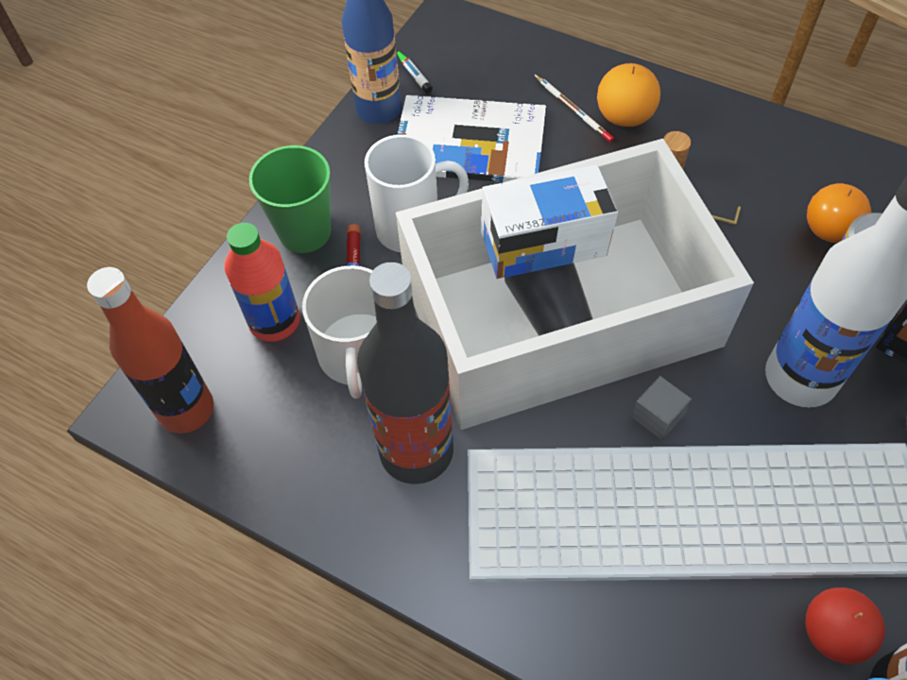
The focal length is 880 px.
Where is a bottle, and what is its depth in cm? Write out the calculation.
Position in the image: (261, 284)
Edge pixels: (232, 290), (286, 272)
Size in the image = sqrt((286 - 232)^2 + (290 - 272)^2) = 57 px
True size: about 5.7 cm
Depth = focal length * true size / size in the image = 880 * 5.7 / 57 = 88.0 cm
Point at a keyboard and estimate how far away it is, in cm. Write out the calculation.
Position in the image: (688, 513)
Edge pixels: (687, 447), (689, 579)
Size in the image = sqrt((689 - 687)^2 + (579 - 447)^2) = 132 px
True size: about 13.1 cm
Depth = focal length * true size / size in the image = 880 * 13.1 / 132 = 87.3 cm
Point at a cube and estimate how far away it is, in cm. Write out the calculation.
Position in the image: (660, 407)
Edge pixels: (646, 427), (675, 388)
Size in the image = sqrt((675 - 646)^2 + (427 - 388)^2) = 49 px
True size: about 4.9 cm
Depth = focal length * true size / size in the image = 880 * 4.9 / 49 = 88.0 cm
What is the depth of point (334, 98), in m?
2.048
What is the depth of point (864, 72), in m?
2.047
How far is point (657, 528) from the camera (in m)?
0.833
